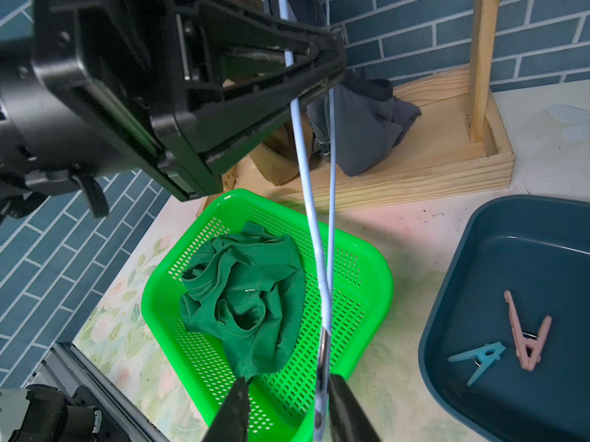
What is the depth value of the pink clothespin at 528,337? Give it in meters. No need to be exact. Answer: About 0.30 meters from the camera.
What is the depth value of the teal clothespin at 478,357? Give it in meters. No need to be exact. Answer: About 0.30 meters from the camera.
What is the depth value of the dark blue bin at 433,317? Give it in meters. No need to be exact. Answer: About 0.28 meters from the camera.
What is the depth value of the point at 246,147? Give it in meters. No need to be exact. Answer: About 0.13 meters from the camera.
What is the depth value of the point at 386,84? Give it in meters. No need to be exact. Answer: About 0.58 meters from the camera.
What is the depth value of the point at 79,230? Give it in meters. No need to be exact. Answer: About 0.67 meters from the camera.
